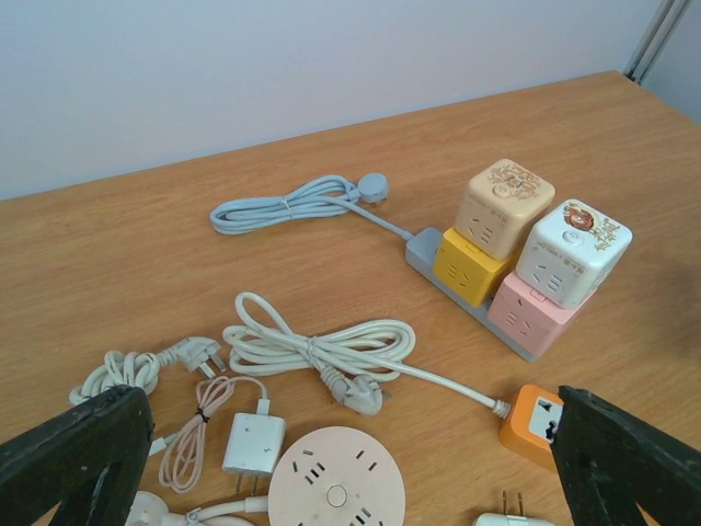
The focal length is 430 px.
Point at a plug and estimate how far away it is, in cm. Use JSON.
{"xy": [254, 448], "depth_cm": 33.2}
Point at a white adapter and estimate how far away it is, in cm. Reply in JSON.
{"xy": [336, 477], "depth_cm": 31.8}
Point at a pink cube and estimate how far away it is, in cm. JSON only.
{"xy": [519, 311], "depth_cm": 36.6}
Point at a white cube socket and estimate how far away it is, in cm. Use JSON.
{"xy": [575, 246], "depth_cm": 30.9}
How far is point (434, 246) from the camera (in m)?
0.459
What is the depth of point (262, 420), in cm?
34.5
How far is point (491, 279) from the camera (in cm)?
37.8
